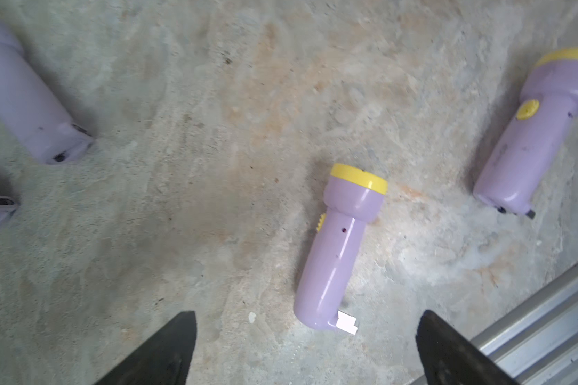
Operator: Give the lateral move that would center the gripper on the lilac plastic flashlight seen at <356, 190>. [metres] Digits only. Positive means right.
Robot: +0.036
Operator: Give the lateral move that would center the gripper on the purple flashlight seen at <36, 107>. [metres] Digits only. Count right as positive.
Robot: -0.200
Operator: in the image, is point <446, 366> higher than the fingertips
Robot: no
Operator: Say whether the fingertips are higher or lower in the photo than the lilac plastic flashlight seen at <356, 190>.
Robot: lower
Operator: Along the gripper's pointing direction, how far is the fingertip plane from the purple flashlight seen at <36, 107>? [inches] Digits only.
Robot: 4.6
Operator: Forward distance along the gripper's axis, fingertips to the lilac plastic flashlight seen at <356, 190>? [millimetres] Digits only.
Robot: 88
